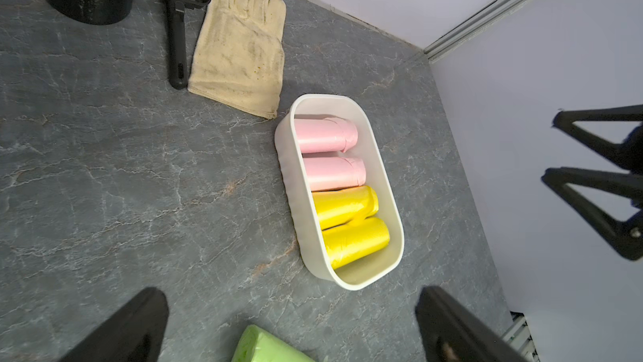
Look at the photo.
how far ahead of the gripper tips is the white storage box at pixel x=288, y=182 along its axis
In m, please. -> 0.249
teleop check: sideways distance from claw to the white storage box at pixel x=288, y=182? In m, please. -> 0.003 right
